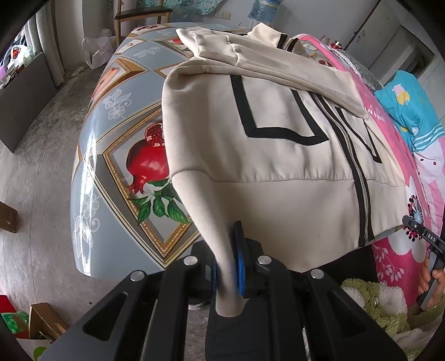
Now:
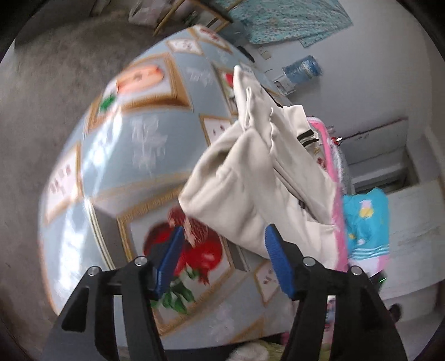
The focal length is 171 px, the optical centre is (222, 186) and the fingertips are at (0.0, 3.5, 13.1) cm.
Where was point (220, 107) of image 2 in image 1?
[175, 58]
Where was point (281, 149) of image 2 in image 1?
[255, 57]
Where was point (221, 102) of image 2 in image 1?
[174, 55]
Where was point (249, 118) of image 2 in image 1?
[199, 48]
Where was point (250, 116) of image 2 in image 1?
[200, 46]
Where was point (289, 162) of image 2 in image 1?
[274, 64]
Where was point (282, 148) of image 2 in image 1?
[256, 56]
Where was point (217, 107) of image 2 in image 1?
[171, 59]
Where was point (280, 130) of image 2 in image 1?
[246, 46]
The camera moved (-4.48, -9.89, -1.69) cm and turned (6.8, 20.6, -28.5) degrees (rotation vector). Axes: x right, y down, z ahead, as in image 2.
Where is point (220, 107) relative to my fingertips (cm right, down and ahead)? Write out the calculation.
Same point in image 1: (175, 58)
Lens distortion: too large to triangulate
Depth ~ 23.1 cm
Right of the camera ~ -0.3 cm
Down from the camera ~ -11.7 cm
Offset = (right, down, depth) - fingertips = (-0.3, -11.7, 23.1) - (0.0, 3.5, 13.1) = (-0.3, -15.2, 10.0) cm
Between the fingers? no
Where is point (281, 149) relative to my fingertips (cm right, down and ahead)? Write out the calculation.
Same point in image 1: (255, 57)
Lens distortion: too large to triangulate
Depth ~ 29.4 cm
Right of the camera ~ 10.8 cm
Down from the camera ~ -6.9 cm
Offset = (right, down, depth) - fingertips = (10.8, -6.9, 29.4) - (0.0, 3.5, 13.1) = (10.8, -10.4, 16.3) cm
Between the fingers? no
